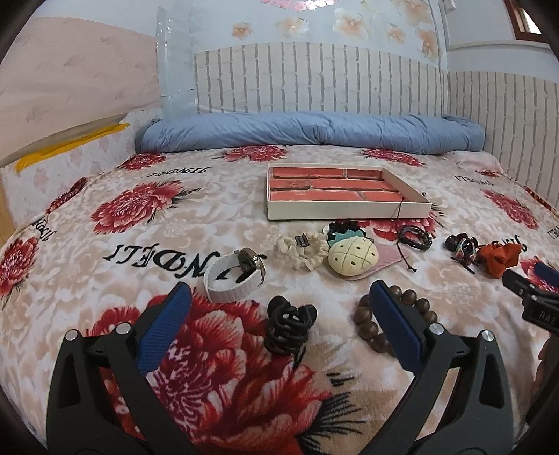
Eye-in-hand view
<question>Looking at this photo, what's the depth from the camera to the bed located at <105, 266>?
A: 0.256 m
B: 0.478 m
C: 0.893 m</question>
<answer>A: 0.256 m</answer>
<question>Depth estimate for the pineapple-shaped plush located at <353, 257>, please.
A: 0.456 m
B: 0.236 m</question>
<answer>B: 0.236 m</answer>
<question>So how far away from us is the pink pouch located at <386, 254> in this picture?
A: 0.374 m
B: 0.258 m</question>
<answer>B: 0.258 m</answer>
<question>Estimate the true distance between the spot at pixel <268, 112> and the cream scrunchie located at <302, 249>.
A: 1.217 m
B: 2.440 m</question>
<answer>A: 1.217 m</answer>
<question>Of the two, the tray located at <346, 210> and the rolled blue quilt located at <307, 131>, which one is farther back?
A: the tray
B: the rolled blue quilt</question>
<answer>B: the rolled blue quilt</answer>
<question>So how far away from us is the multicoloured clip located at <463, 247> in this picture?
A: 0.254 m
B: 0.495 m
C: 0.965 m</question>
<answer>A: 0.254 m</answer>
